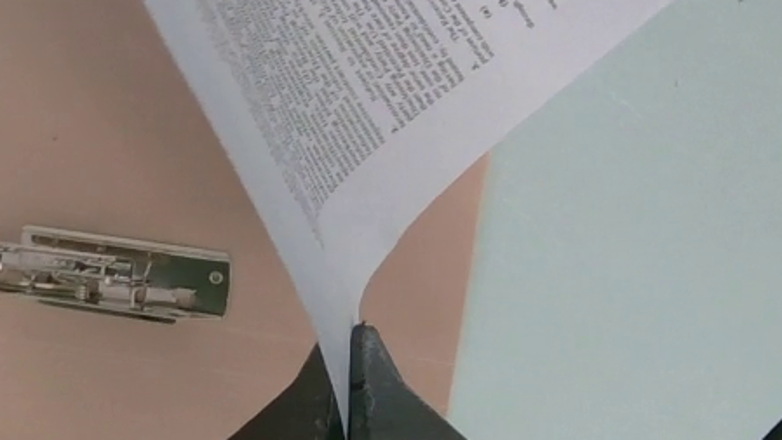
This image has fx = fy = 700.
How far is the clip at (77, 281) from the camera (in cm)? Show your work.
True size ≈ 3.3 cm
Opposite edges: (74, 308), (84, 234)
Size in the image = √((84 - 74)² + (308 - 234)²) = 75 px
Distance = focal length · true size / size in the image = 700 · 3.3 / 75 = 30.8 cm
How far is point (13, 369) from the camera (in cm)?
32.0
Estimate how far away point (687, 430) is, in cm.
30.1
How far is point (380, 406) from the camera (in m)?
0.099
